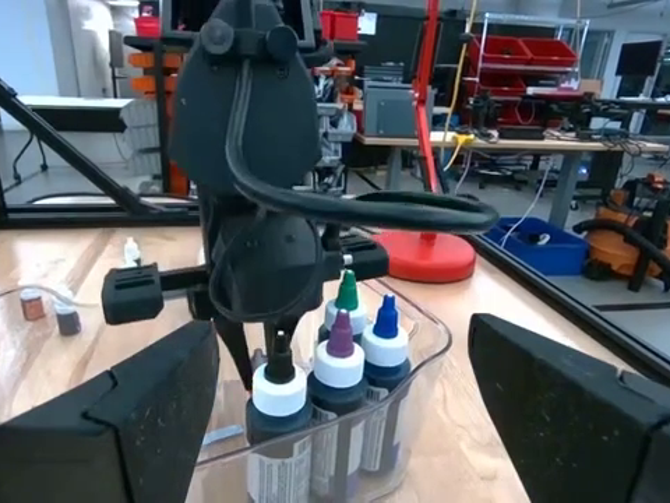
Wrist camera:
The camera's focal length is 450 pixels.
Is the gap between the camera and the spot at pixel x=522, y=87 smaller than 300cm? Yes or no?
no

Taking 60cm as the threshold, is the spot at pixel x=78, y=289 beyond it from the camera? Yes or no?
no

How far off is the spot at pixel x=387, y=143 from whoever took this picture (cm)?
228.2

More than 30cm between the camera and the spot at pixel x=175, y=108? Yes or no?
no

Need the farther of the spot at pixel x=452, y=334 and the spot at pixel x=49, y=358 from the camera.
spot at pixel x=452, y=334

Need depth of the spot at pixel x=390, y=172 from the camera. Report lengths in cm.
264.2

